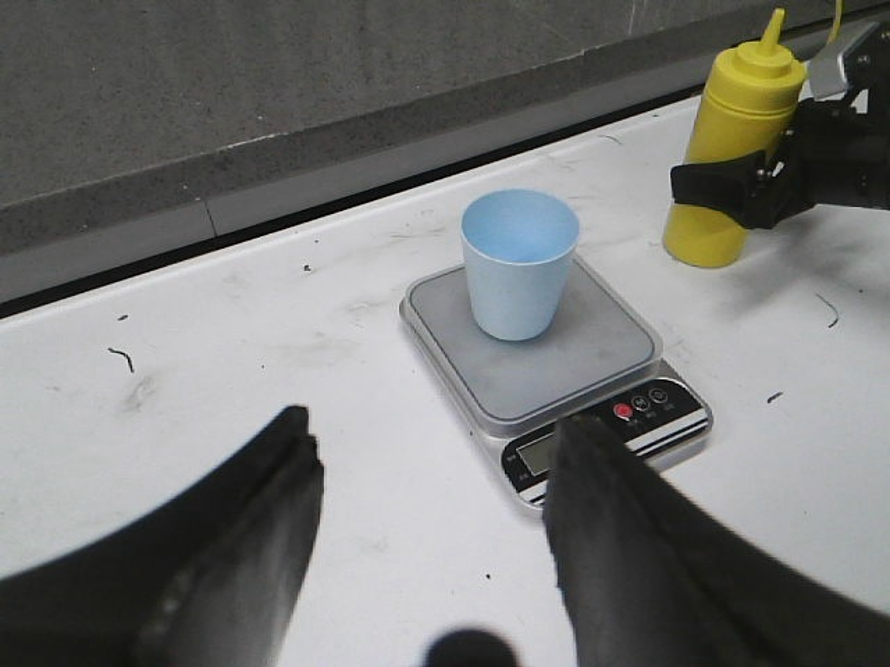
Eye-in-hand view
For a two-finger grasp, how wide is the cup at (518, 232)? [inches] 2.5 inches
